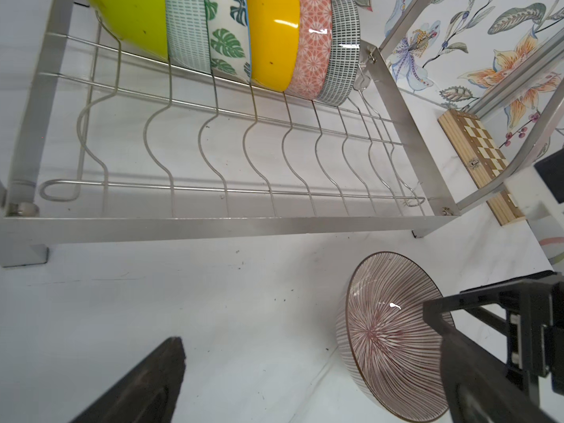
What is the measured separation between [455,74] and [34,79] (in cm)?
72.1

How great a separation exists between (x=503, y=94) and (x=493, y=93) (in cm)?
2.3

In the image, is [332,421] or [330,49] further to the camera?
[330,49]

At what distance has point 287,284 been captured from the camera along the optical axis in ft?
0.808

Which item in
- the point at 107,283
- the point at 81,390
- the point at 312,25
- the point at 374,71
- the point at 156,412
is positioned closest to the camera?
the point at 156,412

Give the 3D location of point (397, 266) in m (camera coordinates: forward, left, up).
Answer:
(0.233, -0.105, -0.047)

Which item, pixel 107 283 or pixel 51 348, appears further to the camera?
pixel 107 283

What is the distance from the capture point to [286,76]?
265 mm

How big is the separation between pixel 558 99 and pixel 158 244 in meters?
0.359

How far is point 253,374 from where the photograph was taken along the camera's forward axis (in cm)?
20.6

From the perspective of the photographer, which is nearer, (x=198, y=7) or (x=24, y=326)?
(x=24, y=326)

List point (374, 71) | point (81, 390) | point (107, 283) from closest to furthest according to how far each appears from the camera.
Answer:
1. point (81, 390)
2. point (107, 283)
3. point (374, 71)

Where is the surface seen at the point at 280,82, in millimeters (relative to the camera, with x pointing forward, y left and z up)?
(274, 1, 125)

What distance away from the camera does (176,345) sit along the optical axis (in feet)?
0.318

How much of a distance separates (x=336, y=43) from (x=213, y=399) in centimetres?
30.3

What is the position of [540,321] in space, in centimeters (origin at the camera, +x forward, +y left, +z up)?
(13.4, -14.5, -5.8)

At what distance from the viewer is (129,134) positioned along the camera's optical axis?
0.253m

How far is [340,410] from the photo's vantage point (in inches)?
8.50

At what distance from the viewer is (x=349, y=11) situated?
0.833ft

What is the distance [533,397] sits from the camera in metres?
0.137

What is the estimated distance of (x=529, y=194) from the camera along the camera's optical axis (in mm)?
163

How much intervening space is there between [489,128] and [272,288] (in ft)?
2.424

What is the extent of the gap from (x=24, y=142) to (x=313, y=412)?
25.0 centimetres
